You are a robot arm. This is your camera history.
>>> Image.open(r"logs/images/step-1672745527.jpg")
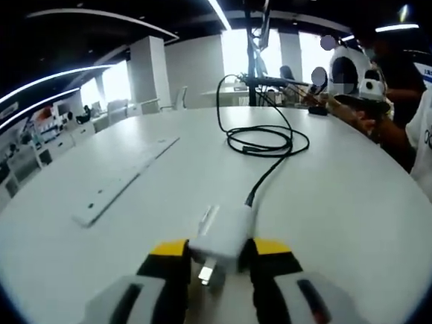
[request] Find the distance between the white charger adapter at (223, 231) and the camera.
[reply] About 0.09 meters.
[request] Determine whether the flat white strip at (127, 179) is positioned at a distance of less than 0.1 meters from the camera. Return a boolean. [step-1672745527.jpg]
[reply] False
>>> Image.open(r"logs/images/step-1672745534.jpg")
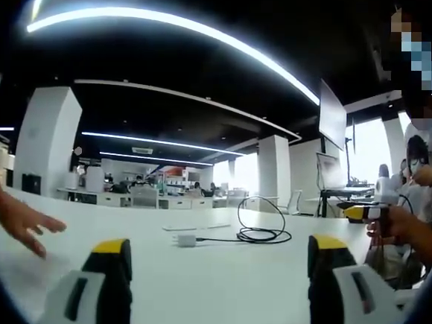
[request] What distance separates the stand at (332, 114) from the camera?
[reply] About 0.82 meters.
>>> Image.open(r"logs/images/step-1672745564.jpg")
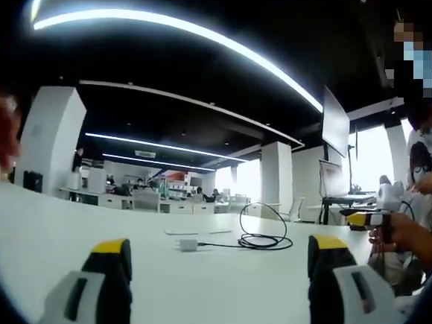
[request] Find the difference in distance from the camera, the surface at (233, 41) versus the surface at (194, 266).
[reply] About 1.20 meters.
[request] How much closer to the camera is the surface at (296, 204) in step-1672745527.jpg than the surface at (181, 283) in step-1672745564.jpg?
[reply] 0.06 meters.
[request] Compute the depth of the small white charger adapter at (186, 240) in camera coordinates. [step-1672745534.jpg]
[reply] About 0.39 meters.
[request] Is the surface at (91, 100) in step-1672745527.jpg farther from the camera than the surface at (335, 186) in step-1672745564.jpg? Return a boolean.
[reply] True
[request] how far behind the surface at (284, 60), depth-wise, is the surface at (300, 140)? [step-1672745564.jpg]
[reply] About 3.17 meters.
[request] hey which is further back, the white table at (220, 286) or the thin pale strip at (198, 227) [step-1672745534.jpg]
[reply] The thin pale strip.
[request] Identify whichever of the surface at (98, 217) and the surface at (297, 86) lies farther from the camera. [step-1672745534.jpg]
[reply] The surface at (297, 86).
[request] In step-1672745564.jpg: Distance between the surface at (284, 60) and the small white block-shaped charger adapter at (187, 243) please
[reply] About 2.96 meters.
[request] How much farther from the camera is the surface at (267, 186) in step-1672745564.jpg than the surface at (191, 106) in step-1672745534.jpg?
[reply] 1.41 meters.
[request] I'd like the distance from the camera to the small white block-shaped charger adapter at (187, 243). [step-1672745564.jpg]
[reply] About 0.39 meters.
